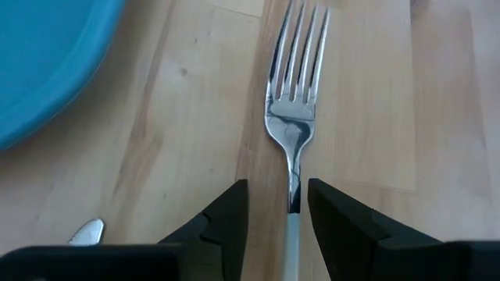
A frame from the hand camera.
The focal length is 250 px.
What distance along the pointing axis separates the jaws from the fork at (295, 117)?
1.5 centimetres.
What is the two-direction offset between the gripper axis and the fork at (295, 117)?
0.9 centimetres to the right, 2.7 centimetres up.
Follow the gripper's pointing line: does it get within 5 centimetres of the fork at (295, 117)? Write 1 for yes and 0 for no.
1
